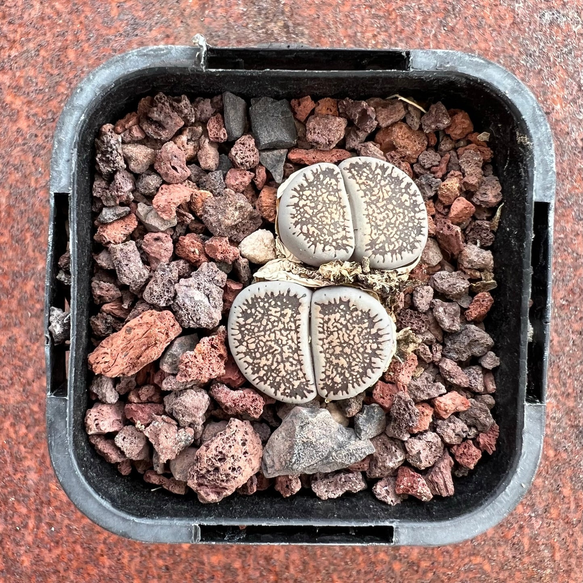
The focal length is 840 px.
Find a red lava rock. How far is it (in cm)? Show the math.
Pixel: (134, 344)
Endpoints: (92, 370), (175, 319)
Span in pixels = sqrt((175 - 92)^2 + (370 - 319)^2) = 97 px
Real span ≈ 1.5 cm
Depth = focal length * real span / span in pixels = 840 * 1.5 / 97 = 13.0 cm
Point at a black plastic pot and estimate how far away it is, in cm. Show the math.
Pixel: (503, 320)
Endpoints: (143, 538), (475, 58)
Span in pixels = sqrt((475 - 143)^2 + (538 - 58)^2) = 584 px
Real span ≈ 8.6 cm
Depth = focal length * real span / span in pixels = 840 * 8.6 / 584 = 12.4 cm
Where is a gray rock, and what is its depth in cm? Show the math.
Pixel: (312, 445)
Endpoints: (263, 451), (368, 439)
Span in pixels = sqrt((368 - 263)^2 + (451 - 439)^2) = 106 px
Real span ≈ 1.6 cm
Depth = focal length * real span / span in pixels = 840 * 1.6 / 106 = 12.7 cm
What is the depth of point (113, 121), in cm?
12.8
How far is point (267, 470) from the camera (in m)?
0.128
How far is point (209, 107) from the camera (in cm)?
13.1
